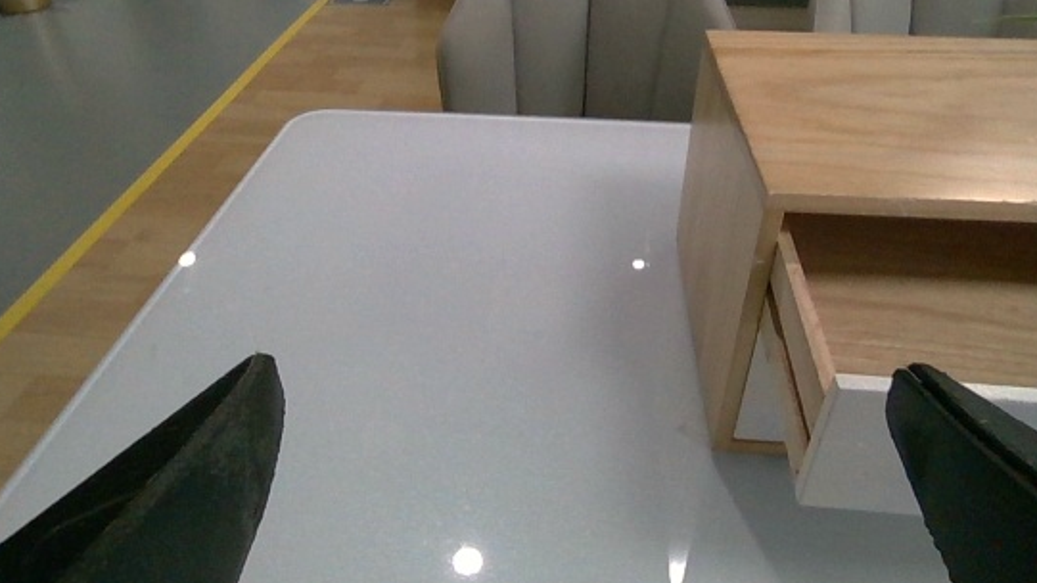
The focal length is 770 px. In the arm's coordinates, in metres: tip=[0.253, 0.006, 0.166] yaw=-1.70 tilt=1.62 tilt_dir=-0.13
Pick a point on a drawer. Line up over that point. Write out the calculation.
Drawer: pixel (1013, 307)
Going straight down, the gripper lands: below the picture
Error right in the picture ≈ 0.285 m
Error up in the picture ≈ 0.289 m
Picture right, in the arm's axes = (cos(yaw), sin(yaw)) = (cos(-1.70), sin(-1.70)) = (-0.129, -0.992)
Picture up, in the arm's axes = (-sin(yaw), cos(yaw)) = (0.992, -0.129)
Move = error right · picture right + error up · picture up = 0.285 · (-0.129, -0.992) + 0.289 · (0.992, -0.129) = (0.250, -0.320) m
Target = tip + move = (0.253, 0.006) + (0.250, -0.320) = (0.503, -0.314) m
Distance to move = √(0.250² + (-0.320)²) = 0.406 m
Lined up already (within 0.02 m)? 0.406 ≥ 0.02, so no
